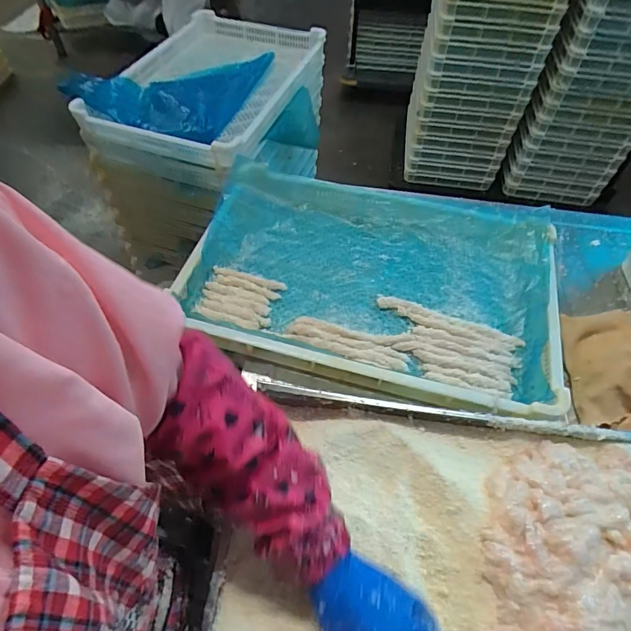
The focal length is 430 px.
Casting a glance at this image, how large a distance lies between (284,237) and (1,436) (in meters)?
0.652

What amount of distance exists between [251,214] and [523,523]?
64.3 centimetres

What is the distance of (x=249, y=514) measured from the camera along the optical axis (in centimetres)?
37.8

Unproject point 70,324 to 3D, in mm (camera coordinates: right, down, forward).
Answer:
(-140, 5, 247)

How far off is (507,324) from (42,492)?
0.671 m

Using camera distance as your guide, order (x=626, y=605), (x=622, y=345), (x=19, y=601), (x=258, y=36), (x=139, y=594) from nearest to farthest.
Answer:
(x=19, y=601) < (x=139, y=594) < (x=626, y=605) < (x=622, y=345) < (x=258, y=36)

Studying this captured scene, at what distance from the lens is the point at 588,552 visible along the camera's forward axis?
1.407ft

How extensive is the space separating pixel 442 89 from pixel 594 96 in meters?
0.546

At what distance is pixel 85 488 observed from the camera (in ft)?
0.779

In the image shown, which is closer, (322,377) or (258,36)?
(322,377)

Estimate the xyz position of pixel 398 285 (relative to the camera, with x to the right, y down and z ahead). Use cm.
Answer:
(14.4, -5.1, 74.8)

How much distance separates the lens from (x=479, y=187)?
2042 mm

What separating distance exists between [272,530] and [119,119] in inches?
38.13

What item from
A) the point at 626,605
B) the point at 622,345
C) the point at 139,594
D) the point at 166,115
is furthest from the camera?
the point at 166,115

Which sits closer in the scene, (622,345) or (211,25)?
(622,345)

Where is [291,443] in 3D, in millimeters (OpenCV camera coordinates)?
(-22, 117, 395)

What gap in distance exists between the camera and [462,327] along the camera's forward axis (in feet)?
2.242

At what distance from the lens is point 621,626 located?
1.275 feet

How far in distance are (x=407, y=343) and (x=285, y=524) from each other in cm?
36.2

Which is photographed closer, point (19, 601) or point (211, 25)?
point (19, 601)

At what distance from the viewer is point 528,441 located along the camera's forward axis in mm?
534

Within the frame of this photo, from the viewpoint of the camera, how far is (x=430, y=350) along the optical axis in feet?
2.147

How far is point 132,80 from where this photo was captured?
1098 millimetres
